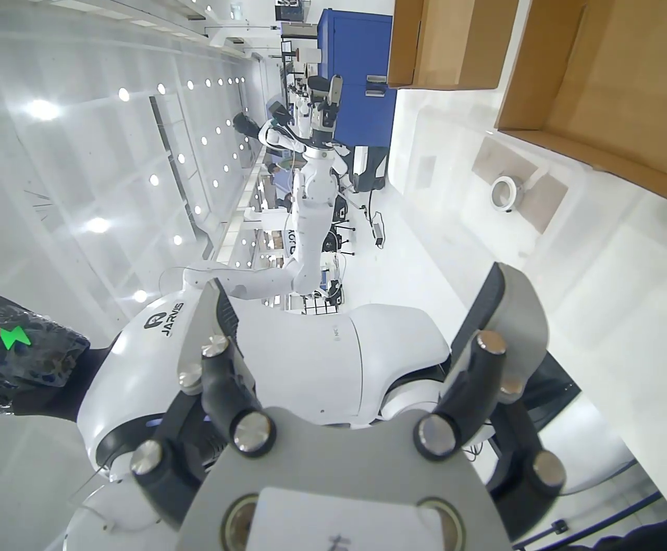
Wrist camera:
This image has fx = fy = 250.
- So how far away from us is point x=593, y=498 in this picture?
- Its depth is about 69.4 cm.
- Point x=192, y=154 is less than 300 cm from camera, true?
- No
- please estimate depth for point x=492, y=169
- I'd estimate 38.4 cm.
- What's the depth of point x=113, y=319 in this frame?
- Roughly 372.8 cm.
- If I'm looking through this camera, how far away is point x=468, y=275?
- I'd estimate 37.6 cm.
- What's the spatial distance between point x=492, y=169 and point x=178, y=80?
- ~737.0 cm
